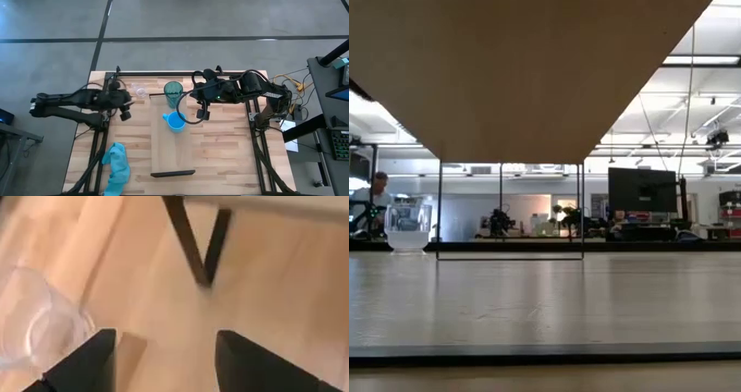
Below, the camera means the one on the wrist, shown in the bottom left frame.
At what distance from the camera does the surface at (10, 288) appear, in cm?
40.1
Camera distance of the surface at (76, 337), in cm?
36.7
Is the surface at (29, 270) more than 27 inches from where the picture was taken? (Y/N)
N.
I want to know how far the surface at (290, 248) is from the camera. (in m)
0.346
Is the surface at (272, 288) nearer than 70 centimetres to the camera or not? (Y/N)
Y.
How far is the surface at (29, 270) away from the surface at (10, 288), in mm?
28
